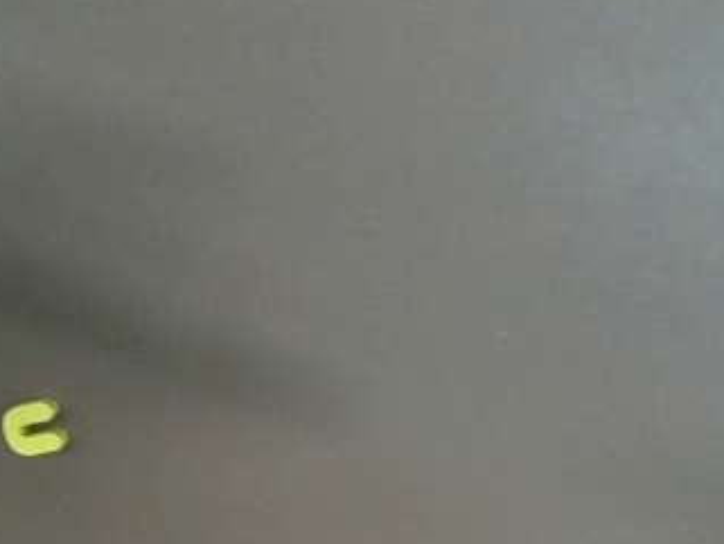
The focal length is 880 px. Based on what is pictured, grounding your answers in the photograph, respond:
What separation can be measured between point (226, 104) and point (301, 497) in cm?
17.5

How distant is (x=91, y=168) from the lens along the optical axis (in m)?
0.38

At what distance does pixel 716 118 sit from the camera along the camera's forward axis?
0.36m

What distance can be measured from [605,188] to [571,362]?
76 millimetres

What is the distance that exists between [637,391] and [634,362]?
0.044 feet

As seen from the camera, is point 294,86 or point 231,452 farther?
point 231,452

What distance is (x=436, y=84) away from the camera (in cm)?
36.3

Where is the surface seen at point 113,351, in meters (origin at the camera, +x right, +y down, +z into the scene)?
(-0.109, 0.035, 0.386)

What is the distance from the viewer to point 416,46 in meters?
0.36

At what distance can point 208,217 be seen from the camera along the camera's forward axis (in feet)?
1.23

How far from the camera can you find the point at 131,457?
393 mm

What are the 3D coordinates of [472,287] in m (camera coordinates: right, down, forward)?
(0.048, 0.007, 0.375)

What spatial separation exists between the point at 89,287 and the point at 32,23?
10.9cm

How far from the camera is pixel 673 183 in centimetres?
36.5

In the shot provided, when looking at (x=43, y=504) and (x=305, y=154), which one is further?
(x=43, y=504)

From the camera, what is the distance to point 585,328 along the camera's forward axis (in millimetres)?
375

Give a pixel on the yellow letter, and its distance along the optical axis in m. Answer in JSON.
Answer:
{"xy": [32, 430], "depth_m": 0.391}
